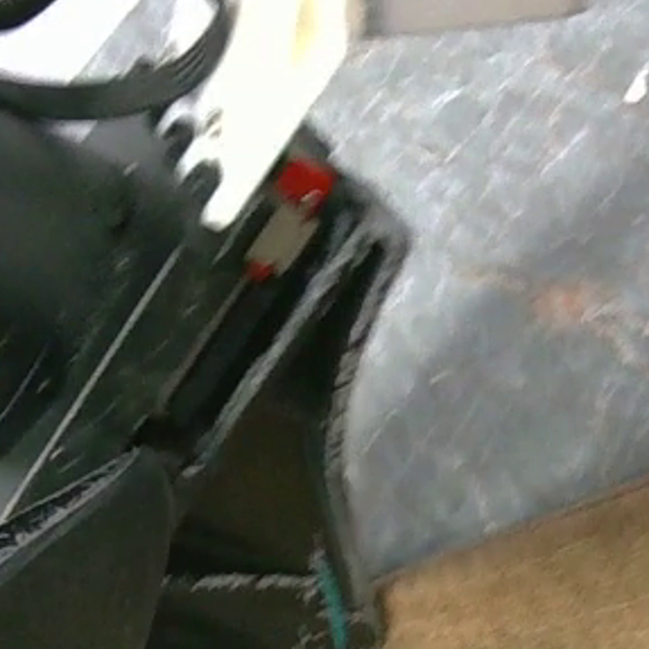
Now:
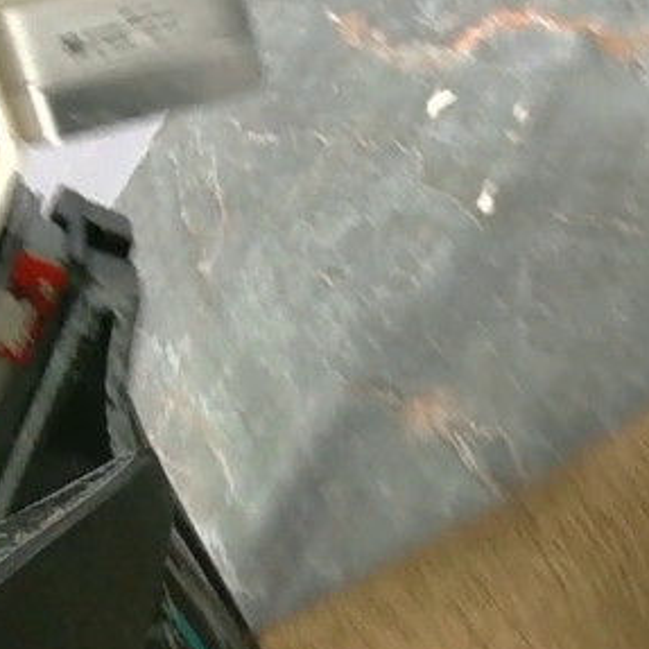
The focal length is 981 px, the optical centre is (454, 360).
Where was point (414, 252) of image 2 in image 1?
[542, 136]
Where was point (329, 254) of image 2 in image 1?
[420, 128]
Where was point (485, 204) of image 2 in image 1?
[635, 93]
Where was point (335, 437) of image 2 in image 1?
[444, 322]
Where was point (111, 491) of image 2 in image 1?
on the gripper
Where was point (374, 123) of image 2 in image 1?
out of view
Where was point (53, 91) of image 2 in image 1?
moved
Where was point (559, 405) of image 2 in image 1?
out of view
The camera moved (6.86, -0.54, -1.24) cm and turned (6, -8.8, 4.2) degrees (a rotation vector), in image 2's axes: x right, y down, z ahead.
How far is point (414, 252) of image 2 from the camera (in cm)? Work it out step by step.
Match in image 1: (542, 136)
Lens distortion: small
Corrected for the turn = (542, 136) rotated by (-6, 8.8, -4.2) degrees = (681, 227)
Disparity in x = 681 - 414 = 267 px
Pixels from centre = 681 - 454 = 227 px
Depth = (focal length * move right - pixels from centre * move ahead) / disparity = (981 * 6.86 - 227 * (-1.24)) / 267 = (6729.66 - (-281.48)) / 267 = 7011.14 / 267 = 26.3 cm
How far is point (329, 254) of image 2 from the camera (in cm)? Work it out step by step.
Match in image 1: (420, 128)
Lens distortion: small
Corrected for the turn = (420, 128) rotated by (-6, 8.8, -4.2) degrees = (557, 231)
Disparity in x = 557 - 329 = 228 px
Pixels from centre = 557 - 454 = 103 px
Depth = (focal length * move right - pixels from centre * move ahead) / disparity = (981 * 6.86 - 103 * (-1.24)) / 228 = (6729.66 - (-127.72)) / 228 = 6857.38 / 228 = 30.1 cm
